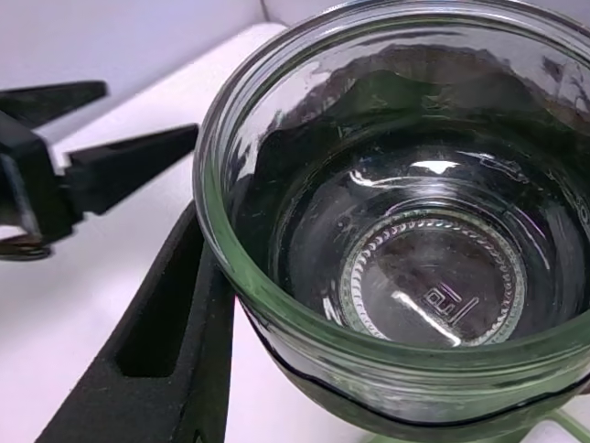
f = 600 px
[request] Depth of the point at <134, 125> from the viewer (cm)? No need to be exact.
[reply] Roughly 61 cm
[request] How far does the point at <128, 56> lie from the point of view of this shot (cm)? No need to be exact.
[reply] Roughly 62 cm
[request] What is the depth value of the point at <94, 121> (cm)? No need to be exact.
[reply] Roughly 63 cm
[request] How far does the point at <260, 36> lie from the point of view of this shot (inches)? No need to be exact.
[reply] Roughly 27 in
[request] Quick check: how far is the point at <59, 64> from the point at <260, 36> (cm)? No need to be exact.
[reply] Roughly 21 cm
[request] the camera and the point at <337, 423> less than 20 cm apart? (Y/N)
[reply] N
